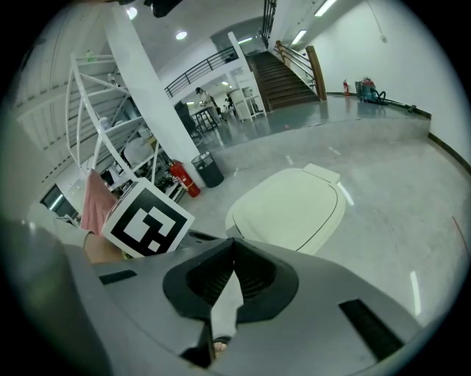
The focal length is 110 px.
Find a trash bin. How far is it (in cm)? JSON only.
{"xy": [204, 164], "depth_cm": 107.6}
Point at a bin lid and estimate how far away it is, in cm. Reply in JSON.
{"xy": [283, 211], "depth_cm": 22.2}
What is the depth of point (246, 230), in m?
0.22
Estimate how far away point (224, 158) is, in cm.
119.7
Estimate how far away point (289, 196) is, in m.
0.25
